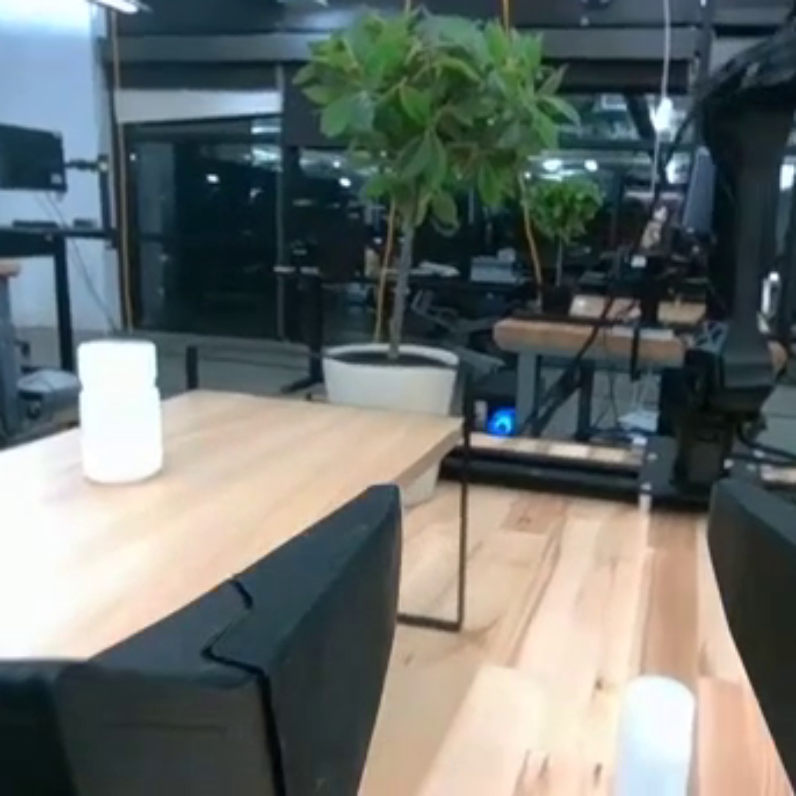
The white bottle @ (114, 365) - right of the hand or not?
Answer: no
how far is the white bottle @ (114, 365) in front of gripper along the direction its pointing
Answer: 209mm
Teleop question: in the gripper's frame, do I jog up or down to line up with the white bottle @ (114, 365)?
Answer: down
